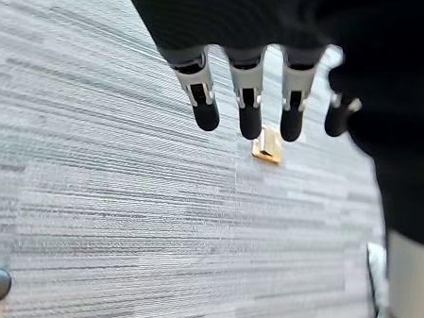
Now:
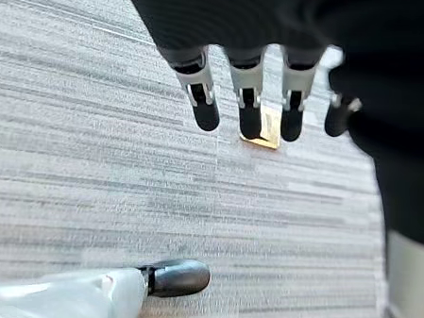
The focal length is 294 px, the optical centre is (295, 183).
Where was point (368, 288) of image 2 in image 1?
[340, 274]
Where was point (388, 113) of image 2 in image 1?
on the gripper
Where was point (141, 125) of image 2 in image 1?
[176, 143]
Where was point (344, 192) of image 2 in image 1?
[325, 199]
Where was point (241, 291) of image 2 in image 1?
[256, 281]
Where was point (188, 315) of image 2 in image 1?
[220, 303]
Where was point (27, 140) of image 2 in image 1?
[85, 157]
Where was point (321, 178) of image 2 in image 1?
[310, 188]
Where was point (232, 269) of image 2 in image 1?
[249, 265]
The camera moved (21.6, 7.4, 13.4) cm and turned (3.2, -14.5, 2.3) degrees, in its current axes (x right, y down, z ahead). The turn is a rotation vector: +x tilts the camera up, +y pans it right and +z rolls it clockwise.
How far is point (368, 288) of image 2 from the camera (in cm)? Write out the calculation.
Match in image 1: (340, 274)
Lens distortion: small
Corrected for the turn = (340, 274) rotated by (-3.2, 14.5, -2.3) degrees = (427, 297)
Parallax in x = 427 - 368 = 59 px
Pixels from centre = 427 - 295 = 132 px
Depth = (focal length × move right - pixels from centre × move ahead) / parallax = (294 × 21.6 - 132 × 13.4) / 59 = (6350.4 - 1768.8) / 59 = 4581.6 / 59 = 77.7 cm
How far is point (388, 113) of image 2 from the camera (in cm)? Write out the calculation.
Match in image 1: it moves with the camera, so can't triangulate
Depth by eye ≈ 6.1 cm
